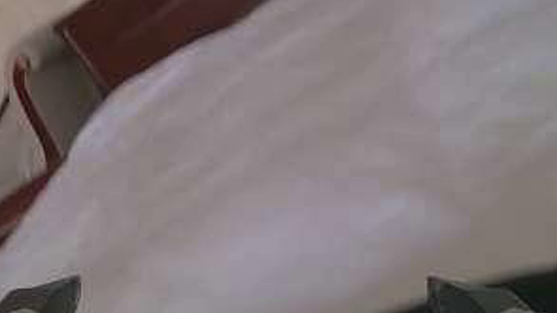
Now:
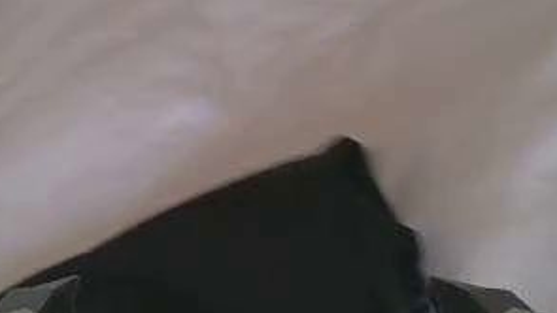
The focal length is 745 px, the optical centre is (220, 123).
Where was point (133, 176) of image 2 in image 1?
[342, 271]
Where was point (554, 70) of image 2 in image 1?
out of view
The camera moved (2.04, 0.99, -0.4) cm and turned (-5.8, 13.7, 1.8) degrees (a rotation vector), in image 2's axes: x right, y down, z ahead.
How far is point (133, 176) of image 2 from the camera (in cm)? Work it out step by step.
Match in image 1: (342, 271)
Lens distortion: small
Without the rotation = (342, 271) rotated by (5.8, -13.7, -1.8) degrees = (165, 191)
Parallax in x = 165 - 133 = 32 px
Pixels from centre = 165 - 220 = -55 px
Depth = (focal length * move right - pixels from centre * move ahead) / parallax = (745 * 2.04 - (-55) * (-0.4)) / 32 = (1519.8 - 22) / 32 = 1497.8 / 32 = 46.8 cm
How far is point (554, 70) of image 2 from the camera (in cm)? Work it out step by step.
Match in image 1: out of view, so can't triangulate
Depth by eye ≈ 30.4 cm
